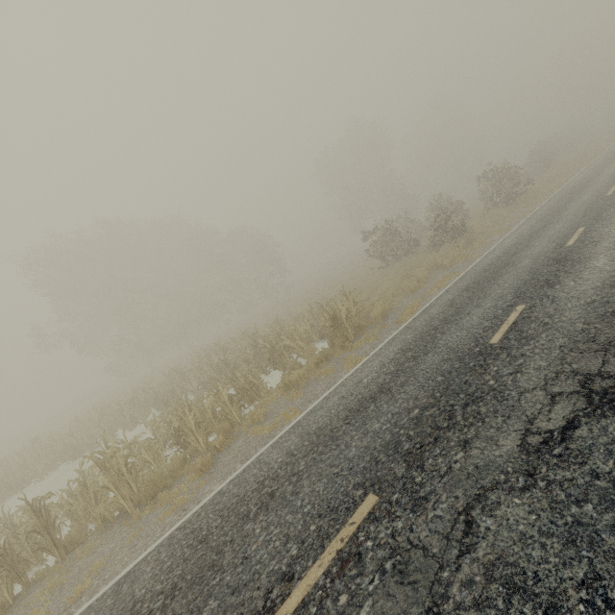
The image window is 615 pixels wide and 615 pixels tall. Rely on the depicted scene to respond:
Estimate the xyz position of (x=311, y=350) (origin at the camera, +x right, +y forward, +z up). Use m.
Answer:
(0.17, 11.93, -1.66)

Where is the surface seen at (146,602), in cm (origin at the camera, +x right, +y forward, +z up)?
(-237, 453, -435)

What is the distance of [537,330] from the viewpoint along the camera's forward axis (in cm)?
609

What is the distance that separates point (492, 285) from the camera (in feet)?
31.2

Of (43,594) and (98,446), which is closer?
(43,594)

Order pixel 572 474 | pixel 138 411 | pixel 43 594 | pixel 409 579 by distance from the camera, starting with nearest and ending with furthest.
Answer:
pixel 409 579, pixel 572 474, pixel 43 594, pixel 138 411

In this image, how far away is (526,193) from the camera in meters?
23.6

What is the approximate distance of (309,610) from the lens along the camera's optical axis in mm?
3281

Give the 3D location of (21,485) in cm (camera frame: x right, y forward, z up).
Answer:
(-1528, 1644, -953)

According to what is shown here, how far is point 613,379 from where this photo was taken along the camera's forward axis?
4.20 metres

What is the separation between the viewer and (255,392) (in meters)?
11.6

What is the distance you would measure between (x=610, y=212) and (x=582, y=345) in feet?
28.7

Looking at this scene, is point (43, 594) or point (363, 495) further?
point (43, 594)

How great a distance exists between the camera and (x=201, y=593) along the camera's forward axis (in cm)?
417

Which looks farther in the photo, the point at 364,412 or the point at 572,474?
the point at 364,412

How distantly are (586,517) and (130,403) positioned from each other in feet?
66.4

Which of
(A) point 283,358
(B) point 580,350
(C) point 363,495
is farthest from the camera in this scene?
(A) point 283,358

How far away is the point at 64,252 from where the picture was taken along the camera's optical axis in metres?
29.0

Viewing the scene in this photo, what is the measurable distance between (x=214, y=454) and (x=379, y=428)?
5.26 m

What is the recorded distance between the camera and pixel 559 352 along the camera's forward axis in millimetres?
5188
